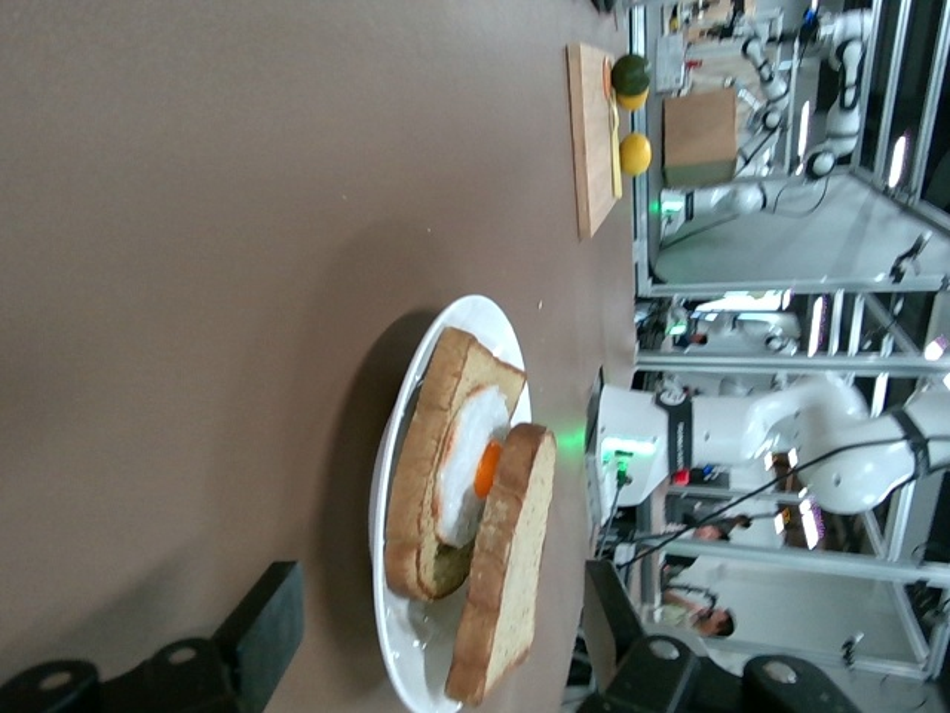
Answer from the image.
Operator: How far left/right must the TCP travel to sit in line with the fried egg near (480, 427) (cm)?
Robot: Right by 1.0 centimetres
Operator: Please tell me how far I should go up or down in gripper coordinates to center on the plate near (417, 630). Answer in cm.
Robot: Down by 8.7 centimetres
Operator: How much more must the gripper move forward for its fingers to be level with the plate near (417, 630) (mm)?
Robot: 124 millimetres
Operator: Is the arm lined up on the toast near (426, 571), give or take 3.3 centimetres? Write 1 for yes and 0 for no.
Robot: 0
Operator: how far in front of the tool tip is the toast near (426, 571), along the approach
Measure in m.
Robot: 0.119 metres
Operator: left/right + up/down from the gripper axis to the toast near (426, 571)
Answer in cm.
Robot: Left by 1.7 centimetres; down by 5.3 centimetres
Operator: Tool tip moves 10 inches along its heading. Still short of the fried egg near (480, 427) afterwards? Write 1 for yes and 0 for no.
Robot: 0
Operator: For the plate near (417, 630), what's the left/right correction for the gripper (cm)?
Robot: Left by 2.2 centimetres
